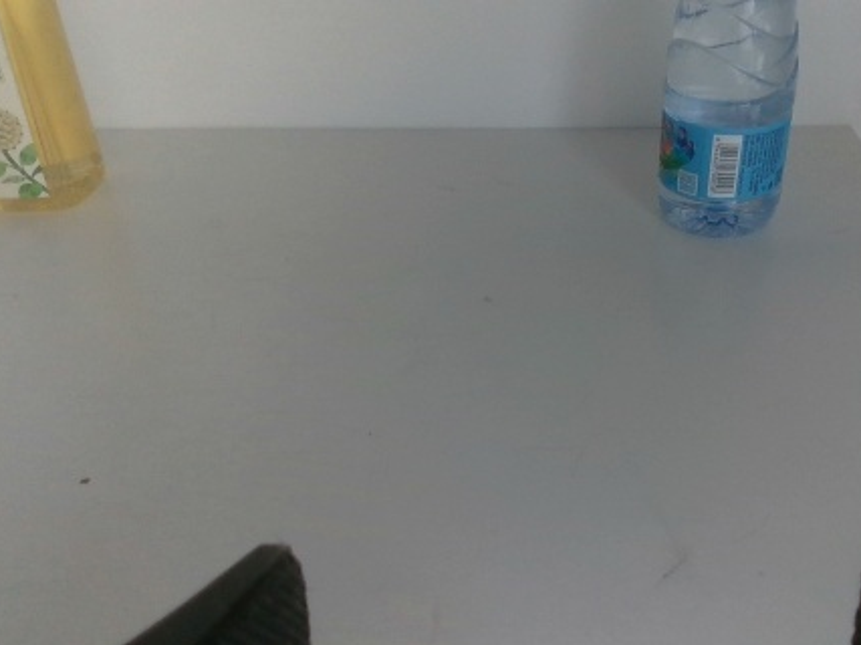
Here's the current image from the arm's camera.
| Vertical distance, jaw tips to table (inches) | 5.5 |
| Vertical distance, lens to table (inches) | 9.2 |
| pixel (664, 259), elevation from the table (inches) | 0.0 |
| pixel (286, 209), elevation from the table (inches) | 0.0 |
